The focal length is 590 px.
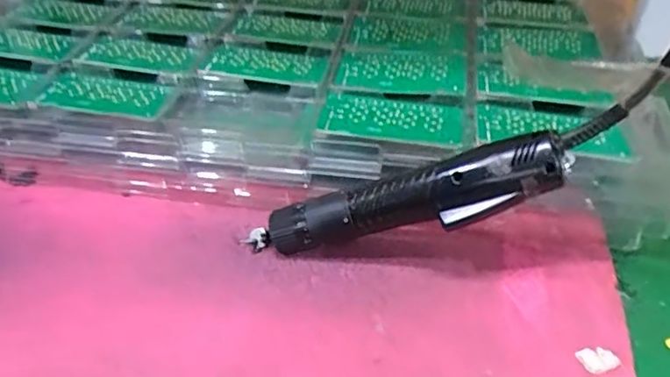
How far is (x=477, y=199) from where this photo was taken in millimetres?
365

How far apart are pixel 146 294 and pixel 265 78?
203 mm

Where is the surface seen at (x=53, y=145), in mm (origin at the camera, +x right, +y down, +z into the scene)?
(-224, -35, 467)

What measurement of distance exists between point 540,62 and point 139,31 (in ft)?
1.331

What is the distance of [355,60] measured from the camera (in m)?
0.509

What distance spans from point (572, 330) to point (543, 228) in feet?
0.281

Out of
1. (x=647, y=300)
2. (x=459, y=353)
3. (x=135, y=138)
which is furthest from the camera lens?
(x=135, y=138)

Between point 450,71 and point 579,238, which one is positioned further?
point 450,71

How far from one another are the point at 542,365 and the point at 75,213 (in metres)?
0.362

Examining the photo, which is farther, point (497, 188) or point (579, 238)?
point (579, 238)

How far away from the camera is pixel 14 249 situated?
44.0 centimetres

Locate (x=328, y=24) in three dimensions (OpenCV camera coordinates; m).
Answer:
(-0.006, -0.162, 0.578)

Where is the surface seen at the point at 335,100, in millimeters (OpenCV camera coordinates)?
(0, -70, 469)

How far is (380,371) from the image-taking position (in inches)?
13.76

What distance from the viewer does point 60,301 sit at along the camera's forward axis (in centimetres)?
40.6

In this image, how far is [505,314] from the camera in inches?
14.77

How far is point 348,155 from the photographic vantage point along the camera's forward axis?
423 mm

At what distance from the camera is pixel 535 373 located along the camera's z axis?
0.345 m

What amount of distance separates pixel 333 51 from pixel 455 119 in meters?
0.139

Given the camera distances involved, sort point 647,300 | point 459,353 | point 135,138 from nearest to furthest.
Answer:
point 459,353 < point 647,300 < point 135,138

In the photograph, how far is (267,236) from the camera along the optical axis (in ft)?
1.398

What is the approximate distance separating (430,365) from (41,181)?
0.351 meters

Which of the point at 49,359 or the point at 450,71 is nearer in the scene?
the point at 49,359
